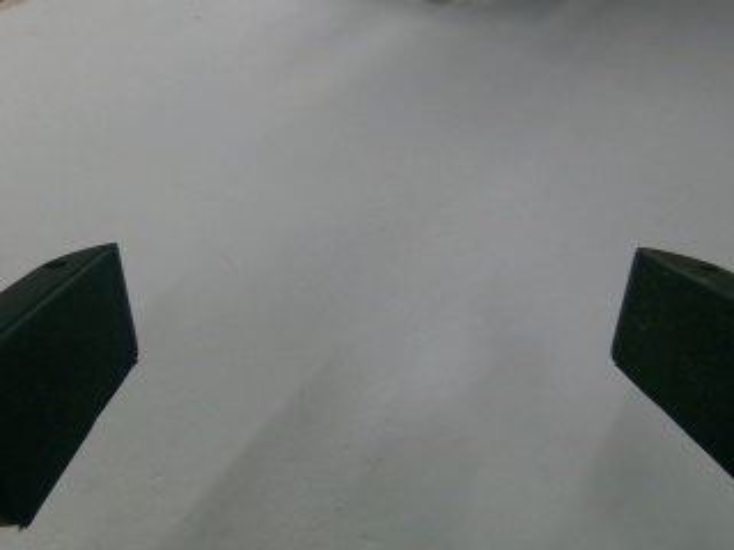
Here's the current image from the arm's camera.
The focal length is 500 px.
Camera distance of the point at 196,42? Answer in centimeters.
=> 26.9 cm
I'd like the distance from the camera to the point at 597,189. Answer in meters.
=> 0.182 m
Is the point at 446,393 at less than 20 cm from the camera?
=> Yep
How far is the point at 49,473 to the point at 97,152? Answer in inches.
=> 7.1 in
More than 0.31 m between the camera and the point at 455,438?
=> Nope
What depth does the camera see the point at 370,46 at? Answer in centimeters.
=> 25.3 cm
